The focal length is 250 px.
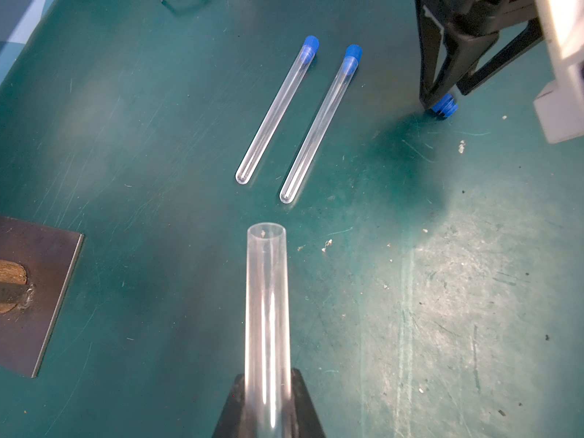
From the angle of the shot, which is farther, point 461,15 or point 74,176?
point 74,176

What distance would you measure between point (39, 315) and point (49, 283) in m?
0.03

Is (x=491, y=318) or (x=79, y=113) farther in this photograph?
(x=79, y=113)

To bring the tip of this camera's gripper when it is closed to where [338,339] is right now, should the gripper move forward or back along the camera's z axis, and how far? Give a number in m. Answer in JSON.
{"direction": "forward", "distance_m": 0.106}

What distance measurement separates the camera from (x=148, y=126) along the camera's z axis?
0.27 meters

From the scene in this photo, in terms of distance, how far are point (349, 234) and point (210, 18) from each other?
0.953ft

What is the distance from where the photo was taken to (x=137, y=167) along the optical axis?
0.25 m

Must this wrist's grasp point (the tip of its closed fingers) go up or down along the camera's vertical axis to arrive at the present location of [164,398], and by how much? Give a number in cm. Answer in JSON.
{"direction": "down", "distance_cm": 8.7}

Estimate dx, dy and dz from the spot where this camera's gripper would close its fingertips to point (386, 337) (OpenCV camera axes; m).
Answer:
(0.083, 0.029, 0.105)

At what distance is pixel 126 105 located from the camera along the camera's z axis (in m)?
0.28

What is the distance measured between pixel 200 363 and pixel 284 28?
1.090ft

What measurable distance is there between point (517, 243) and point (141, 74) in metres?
0.40

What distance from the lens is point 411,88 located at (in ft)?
0.83

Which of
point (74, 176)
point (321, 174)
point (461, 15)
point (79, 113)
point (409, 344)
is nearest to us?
point (461, 15)

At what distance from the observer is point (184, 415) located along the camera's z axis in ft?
0.61

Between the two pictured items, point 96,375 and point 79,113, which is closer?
point 96,375

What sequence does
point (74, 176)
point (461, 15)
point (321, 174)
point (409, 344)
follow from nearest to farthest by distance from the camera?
point (461, 15) < point (409, 344) < point (321, 174) < point (74, 176)

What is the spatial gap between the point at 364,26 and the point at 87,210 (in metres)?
0.34

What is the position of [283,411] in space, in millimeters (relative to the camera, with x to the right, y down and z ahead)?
(-3, 53, 69)

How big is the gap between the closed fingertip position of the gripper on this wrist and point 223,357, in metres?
0.13

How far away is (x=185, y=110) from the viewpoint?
0.27 m

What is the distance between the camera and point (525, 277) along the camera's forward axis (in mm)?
202

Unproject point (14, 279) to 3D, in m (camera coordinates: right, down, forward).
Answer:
(-0.278, 0.056, 0.211)

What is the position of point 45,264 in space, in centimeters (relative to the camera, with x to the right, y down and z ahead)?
(-26.1, 4.4, 22.8)

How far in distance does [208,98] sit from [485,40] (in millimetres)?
232

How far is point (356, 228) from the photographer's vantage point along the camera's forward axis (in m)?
0.22

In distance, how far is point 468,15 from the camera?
16.8 centimetres
